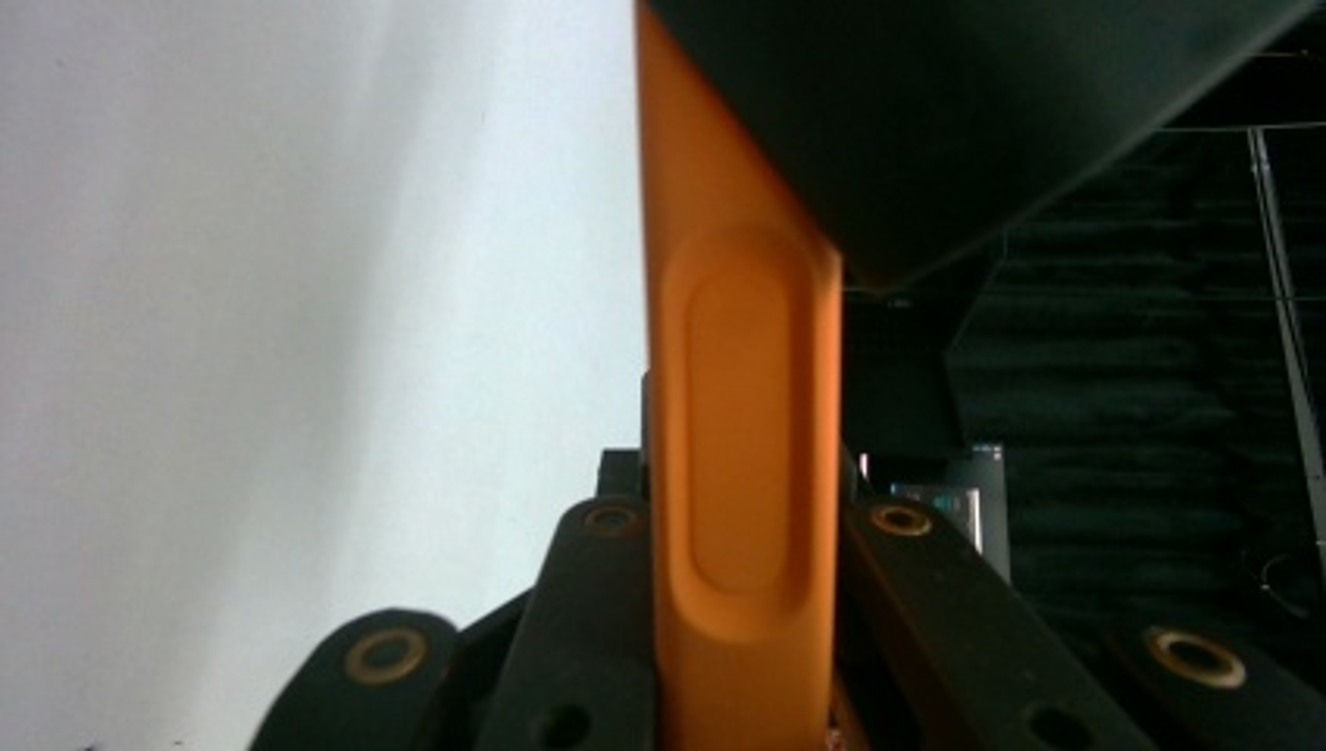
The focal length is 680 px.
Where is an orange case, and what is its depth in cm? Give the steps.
Location: (742, 267)
Opposite edges: (651, 377), (836, 372)
Span in pixels = sqrt((836 - 651)^2 + (377 - 372)^2) = 185 px
Physical span: about 1.3 cm
Distance = focal length * physical span / span in pixels = 680 * 1.3 / 185 = 4.8 cm
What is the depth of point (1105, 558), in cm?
203.7
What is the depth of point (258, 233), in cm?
14.7
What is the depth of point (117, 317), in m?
0.118
